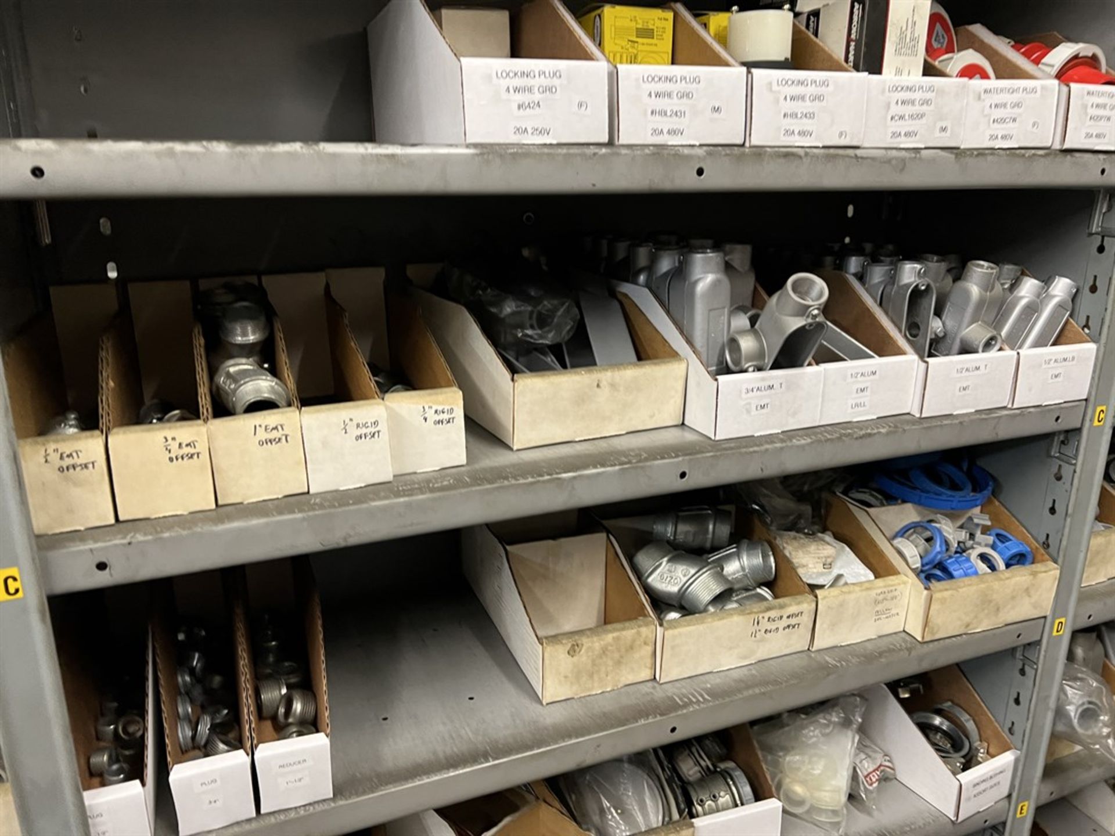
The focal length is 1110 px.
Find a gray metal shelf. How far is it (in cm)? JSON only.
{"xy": [506, 488], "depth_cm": 90.9}
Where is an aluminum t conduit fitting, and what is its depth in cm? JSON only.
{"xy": [783, 328], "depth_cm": 98.2}
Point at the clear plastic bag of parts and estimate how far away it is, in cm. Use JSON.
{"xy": [514, 303], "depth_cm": 102.7}
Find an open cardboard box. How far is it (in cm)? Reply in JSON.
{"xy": [558, 389], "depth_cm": 96.1}
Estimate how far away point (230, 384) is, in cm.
88.0
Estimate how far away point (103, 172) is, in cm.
74.5
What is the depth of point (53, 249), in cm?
103.3
